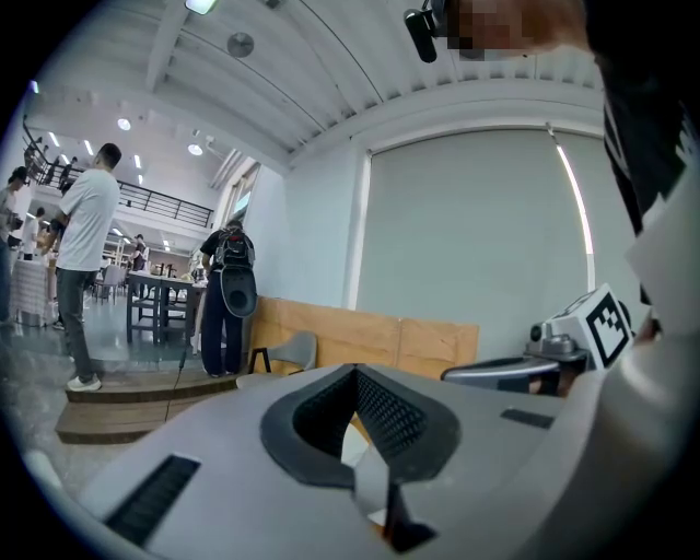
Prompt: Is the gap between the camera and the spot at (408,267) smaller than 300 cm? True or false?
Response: True

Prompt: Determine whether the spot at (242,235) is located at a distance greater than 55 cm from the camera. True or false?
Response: True

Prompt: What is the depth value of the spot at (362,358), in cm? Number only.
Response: 98.2

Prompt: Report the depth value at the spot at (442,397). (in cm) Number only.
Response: 6.0

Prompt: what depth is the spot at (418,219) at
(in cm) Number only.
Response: 114.4

